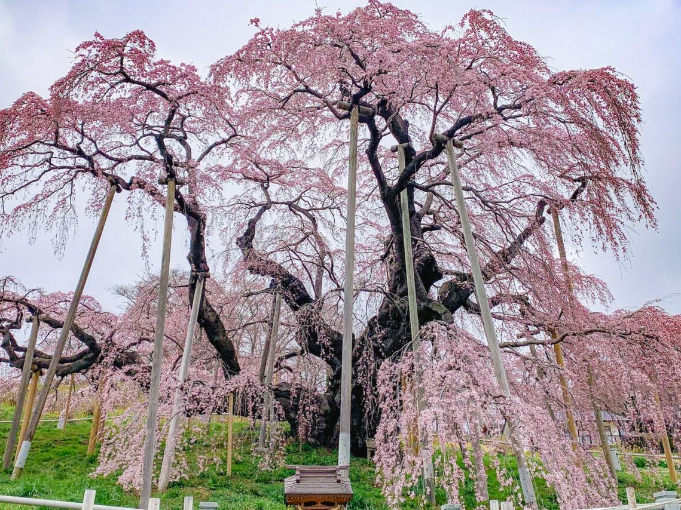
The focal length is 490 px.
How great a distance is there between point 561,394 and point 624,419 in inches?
149

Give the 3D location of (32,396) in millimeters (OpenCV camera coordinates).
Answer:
(-6152, 2838, 9649)

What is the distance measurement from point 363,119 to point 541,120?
2.79 m

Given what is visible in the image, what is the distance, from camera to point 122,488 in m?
8.06

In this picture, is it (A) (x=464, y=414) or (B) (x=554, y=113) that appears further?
(B) (x=554, y=113)

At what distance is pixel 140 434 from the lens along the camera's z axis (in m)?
8.38

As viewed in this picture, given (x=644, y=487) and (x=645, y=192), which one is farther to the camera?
(x=644, y=487)

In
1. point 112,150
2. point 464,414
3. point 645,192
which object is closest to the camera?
point 464,414

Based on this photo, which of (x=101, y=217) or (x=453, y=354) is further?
(x=101, y=217)

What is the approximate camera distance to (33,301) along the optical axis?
11.0 metres

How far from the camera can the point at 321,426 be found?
448 inches

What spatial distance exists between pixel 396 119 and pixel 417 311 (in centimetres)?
367

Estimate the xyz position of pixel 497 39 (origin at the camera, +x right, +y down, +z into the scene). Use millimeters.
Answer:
(2306, -3172, 7222)

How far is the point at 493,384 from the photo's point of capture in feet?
19.7

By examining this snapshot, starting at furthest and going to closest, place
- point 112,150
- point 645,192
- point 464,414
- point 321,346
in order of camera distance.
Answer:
point 321,346, point 112,150, point 645,192, point 464,414

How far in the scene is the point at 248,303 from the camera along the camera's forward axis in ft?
37.8

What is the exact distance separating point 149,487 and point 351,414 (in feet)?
18.7

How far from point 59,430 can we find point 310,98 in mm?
11516

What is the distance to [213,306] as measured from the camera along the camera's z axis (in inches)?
476

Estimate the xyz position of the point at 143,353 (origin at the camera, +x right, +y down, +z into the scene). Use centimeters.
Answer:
(-529, 265, 1301)

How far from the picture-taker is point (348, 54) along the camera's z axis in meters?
8.25

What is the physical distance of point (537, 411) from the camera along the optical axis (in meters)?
5.88

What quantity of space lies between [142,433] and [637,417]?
8776 millimetres
